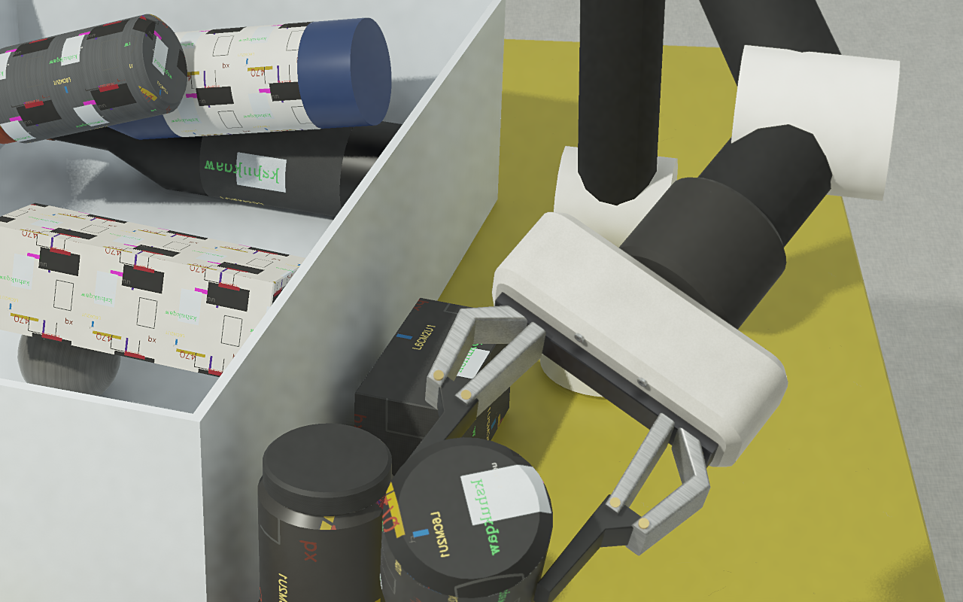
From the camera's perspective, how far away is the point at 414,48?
164.8 cm

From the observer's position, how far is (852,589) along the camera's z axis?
1290 mm

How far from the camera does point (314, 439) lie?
116.0 cm

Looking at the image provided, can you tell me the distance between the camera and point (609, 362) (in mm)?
962

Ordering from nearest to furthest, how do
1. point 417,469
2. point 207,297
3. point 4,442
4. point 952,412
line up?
point 417,469 < point 4,442 < point 207,297 < point 952,412

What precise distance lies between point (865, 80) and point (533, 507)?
0.878ft

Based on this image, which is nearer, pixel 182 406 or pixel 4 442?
pixel 4 442

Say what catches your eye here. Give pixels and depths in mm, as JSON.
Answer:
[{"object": "bottle", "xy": [277, 80], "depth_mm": 1532}]

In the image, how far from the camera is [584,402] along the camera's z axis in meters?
1.456

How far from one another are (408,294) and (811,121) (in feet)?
1.707

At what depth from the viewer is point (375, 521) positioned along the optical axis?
1136 mm

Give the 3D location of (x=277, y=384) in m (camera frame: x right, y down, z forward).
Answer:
(-0.114, 0.047, 1.229)

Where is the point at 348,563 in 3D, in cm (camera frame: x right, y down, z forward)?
(-6.9, 13.6, 113.9)

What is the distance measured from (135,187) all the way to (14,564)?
0.547m

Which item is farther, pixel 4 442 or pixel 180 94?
pixel 180 94

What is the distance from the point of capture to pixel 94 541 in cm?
116.9

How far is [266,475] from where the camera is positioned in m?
1.135

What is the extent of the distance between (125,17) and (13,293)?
430mm
